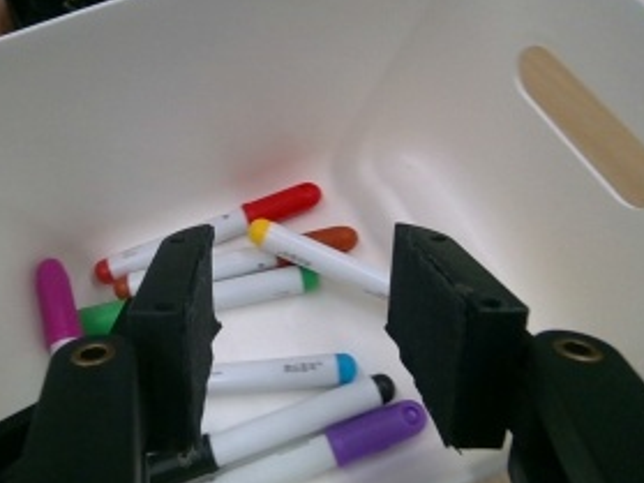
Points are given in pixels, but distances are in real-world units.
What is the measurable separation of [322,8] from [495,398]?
0.611 ft

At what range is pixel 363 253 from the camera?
288mm

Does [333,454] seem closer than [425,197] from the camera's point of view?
Yes

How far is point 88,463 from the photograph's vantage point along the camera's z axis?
0.163 ft

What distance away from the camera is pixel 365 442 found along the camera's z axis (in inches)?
9.07

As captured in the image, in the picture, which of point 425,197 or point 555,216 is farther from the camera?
point 425,197

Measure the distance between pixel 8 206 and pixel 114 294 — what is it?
7.7 cm

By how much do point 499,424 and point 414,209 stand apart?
0.224 m

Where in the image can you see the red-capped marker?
(218, 225)

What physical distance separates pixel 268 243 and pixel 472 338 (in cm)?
19.2

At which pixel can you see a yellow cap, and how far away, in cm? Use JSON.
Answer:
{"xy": [259, 232], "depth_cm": 26.2}

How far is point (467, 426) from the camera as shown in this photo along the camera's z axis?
82 mm

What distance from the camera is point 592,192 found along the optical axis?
0.220 meters

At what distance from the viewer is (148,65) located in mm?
199

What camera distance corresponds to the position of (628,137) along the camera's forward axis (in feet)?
1.118

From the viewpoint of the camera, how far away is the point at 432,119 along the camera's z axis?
0.279 m

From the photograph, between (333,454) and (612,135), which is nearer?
(333,454)

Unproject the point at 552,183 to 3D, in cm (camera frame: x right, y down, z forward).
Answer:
(10.2, -2.6, 23.7)

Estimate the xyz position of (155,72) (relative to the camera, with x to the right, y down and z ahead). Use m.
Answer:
(-0.070, -0.071, 0.203)
